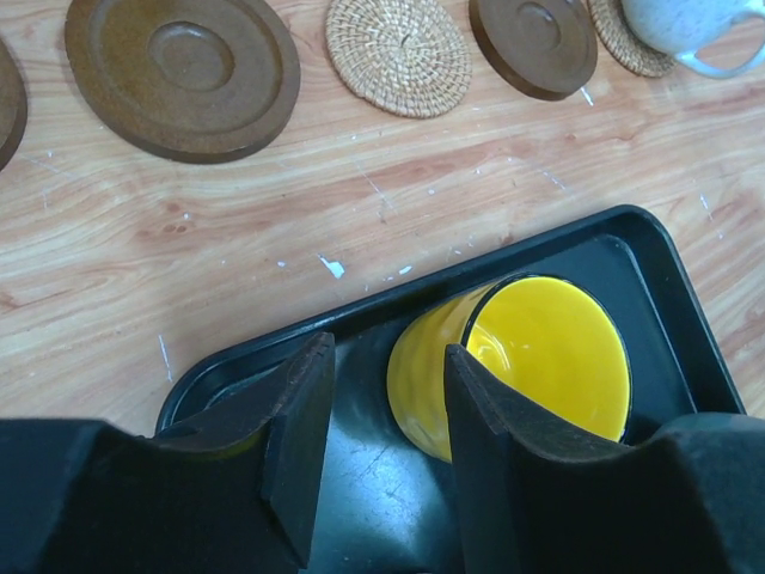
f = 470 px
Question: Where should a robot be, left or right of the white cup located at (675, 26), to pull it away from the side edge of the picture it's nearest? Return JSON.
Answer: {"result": "left"}

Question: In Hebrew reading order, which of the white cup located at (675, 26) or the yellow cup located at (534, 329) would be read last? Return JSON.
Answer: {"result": "the yellow cup"}

